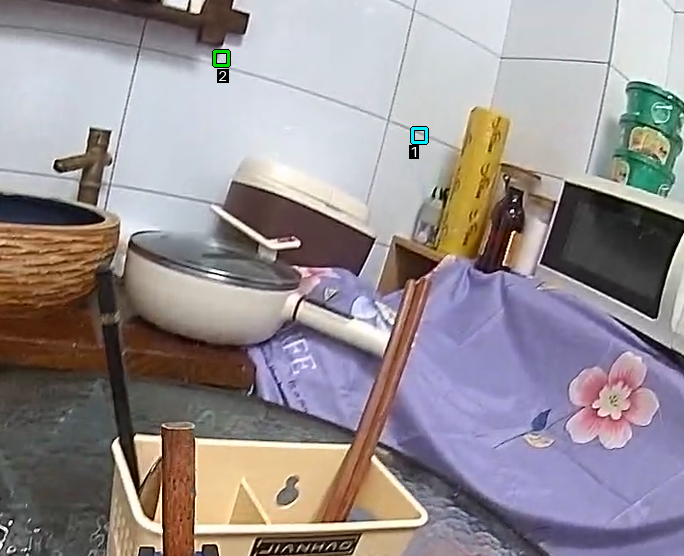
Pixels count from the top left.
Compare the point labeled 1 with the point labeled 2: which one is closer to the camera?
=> The point labeled 2
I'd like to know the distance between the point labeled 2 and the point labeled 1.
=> Approximately 52.3cm
